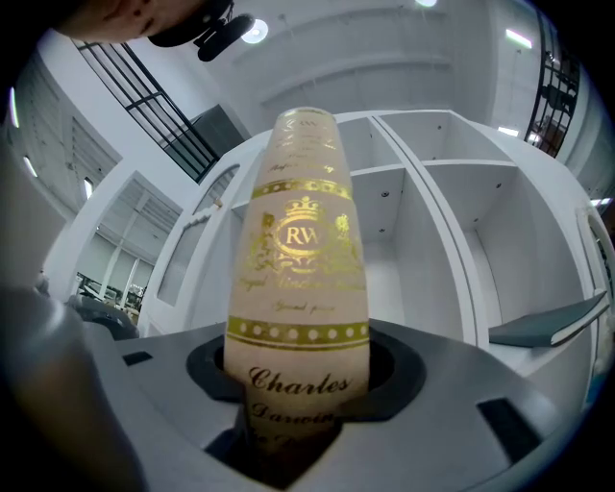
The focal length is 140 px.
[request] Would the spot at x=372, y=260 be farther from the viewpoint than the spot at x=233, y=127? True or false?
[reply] False
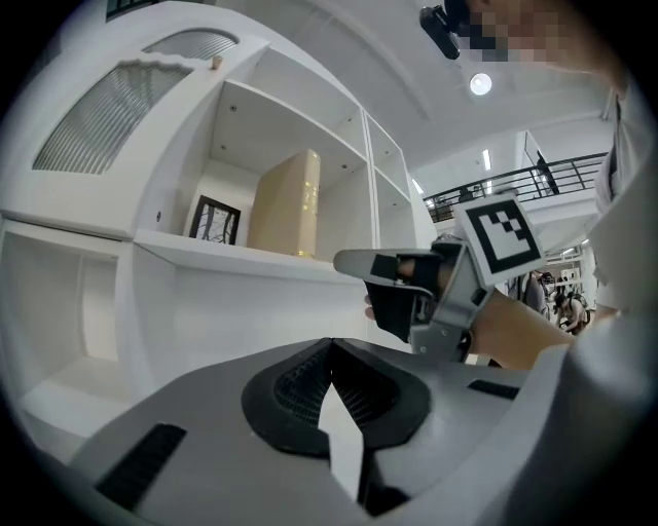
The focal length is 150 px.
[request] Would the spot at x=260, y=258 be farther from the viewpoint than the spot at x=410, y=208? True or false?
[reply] False
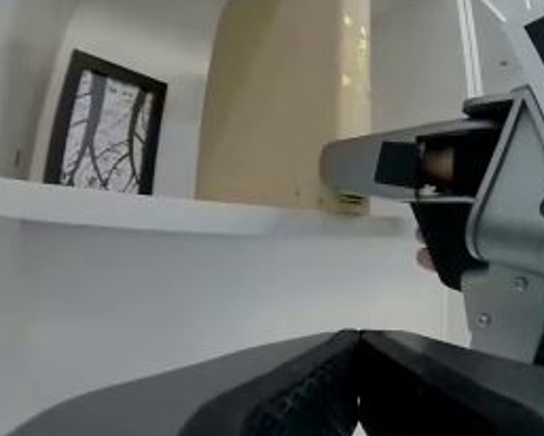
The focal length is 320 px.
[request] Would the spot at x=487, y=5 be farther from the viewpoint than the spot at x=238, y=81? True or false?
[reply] True
